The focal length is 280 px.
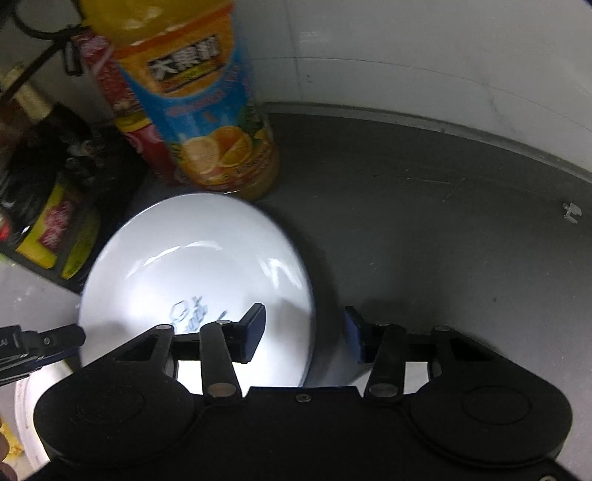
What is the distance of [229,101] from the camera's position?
0.468ft

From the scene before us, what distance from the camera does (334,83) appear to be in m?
0.19

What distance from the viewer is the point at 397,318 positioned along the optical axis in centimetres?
18.1

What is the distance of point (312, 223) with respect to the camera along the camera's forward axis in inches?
8.66

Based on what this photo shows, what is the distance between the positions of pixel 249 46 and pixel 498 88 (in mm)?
195

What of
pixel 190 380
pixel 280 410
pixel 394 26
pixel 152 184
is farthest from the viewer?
pixel 152 184

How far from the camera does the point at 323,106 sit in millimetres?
215

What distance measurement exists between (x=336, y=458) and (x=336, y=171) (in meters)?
0.23

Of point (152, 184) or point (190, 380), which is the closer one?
point (190, 380)

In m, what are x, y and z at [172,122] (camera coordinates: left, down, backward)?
(0.079, -0.073, -0.138)

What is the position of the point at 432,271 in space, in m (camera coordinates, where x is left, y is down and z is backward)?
(-0.096, 0.020, -0.192)

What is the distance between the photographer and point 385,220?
213mm

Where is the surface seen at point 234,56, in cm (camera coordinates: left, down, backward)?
(4.0, -10.6, -12.4)

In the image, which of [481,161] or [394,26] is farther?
[481,161]

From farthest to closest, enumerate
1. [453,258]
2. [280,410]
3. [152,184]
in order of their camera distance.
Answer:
[152,184], [453,258], [280,410]

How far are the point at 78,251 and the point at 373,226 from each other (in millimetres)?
266

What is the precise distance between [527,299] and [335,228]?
176 millimetres

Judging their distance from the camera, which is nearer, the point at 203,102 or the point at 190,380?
the point at 203,102

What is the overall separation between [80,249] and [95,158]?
9.3 centimetres

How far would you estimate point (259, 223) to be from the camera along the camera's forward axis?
0.18 metres

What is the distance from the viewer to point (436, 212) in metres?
0.21

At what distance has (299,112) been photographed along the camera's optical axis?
0.21m

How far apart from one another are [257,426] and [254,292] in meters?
0.14
